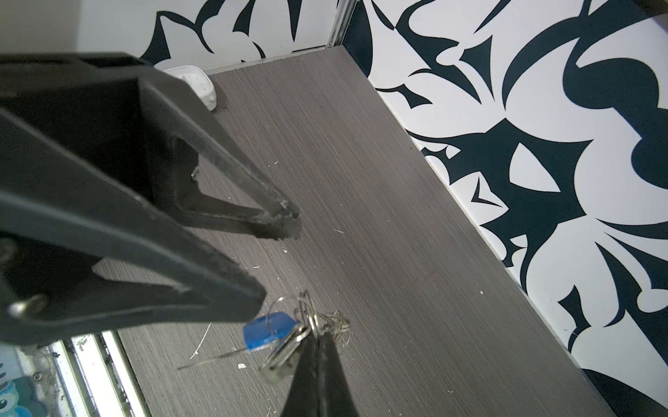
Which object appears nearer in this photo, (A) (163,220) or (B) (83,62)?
(A) (163,220)

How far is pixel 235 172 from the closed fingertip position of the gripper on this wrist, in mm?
74

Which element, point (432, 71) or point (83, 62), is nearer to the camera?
point (83, 62)

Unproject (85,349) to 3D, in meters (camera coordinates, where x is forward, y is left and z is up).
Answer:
(0.308, 0.309, -0.171)

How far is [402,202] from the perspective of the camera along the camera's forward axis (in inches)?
21.82

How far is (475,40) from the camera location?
1.557 ft

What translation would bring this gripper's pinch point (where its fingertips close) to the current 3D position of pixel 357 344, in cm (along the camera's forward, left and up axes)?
(31.6, -7.0, -17.0)

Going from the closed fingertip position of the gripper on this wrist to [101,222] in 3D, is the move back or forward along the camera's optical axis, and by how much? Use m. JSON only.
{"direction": "back", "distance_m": 0.040}

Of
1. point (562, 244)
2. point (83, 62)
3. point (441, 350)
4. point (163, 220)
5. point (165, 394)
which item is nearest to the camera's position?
point (163, 220)

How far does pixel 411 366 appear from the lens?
42.5 centimetres

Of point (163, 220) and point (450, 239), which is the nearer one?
point (163, 220)

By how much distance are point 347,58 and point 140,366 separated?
0.793 meters

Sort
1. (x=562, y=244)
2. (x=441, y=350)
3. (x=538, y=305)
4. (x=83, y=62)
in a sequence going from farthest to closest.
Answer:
(x=538, y=305)
(x=562, y=244)
(x=441, y=350)
(x=83, y=62)

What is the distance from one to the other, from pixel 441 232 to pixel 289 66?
54.6 cm

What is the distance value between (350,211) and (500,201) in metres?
0.373

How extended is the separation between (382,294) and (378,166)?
0.283 m

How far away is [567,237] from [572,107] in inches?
9.60

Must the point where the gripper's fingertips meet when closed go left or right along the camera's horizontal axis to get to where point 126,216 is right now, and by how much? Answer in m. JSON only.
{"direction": "left", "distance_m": 0.047}

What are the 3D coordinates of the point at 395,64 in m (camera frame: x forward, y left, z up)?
(0.624, -0.205, 0.370)

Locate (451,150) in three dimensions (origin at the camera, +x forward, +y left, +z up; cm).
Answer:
(60.0, -34.1, 14.6)

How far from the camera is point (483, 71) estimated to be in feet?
1.588

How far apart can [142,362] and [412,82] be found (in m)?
0.763

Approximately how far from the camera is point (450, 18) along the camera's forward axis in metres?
0.493

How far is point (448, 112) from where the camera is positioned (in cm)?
57.0

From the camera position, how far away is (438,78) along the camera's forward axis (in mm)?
558

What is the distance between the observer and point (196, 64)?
0.563 meters

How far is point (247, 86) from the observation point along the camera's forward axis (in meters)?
0.539
